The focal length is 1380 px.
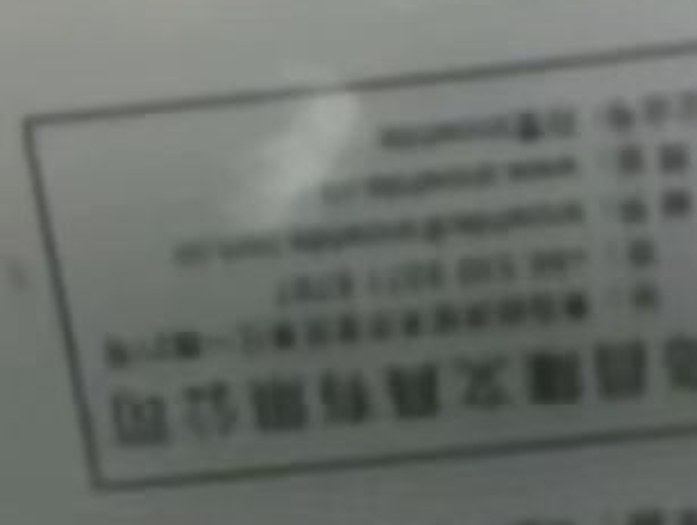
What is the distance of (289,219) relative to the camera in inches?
3.42

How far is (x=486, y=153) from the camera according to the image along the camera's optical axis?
0.085 m

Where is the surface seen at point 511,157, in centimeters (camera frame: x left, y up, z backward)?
(-1.0, 0.6, -8.5)

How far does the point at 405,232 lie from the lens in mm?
86

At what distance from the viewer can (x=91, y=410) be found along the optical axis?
9.0cm

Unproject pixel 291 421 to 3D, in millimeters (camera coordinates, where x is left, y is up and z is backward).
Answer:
(4, -10, -88)

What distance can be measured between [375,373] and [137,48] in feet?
0.081

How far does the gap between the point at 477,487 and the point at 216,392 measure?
1.8 cm

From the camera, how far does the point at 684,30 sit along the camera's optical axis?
0.084 meters

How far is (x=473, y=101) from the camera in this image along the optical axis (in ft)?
0.279

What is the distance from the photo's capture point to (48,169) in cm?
8.8

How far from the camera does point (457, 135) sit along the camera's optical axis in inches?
3.36

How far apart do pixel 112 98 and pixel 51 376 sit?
1.8 centimetres

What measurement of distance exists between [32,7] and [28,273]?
0.016m

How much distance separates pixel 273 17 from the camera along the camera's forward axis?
0.086 meters

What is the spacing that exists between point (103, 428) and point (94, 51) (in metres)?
0.024

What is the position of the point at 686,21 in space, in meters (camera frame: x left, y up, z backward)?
(-0.020, 0.014, -0.084)

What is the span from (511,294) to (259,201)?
0.055 feet
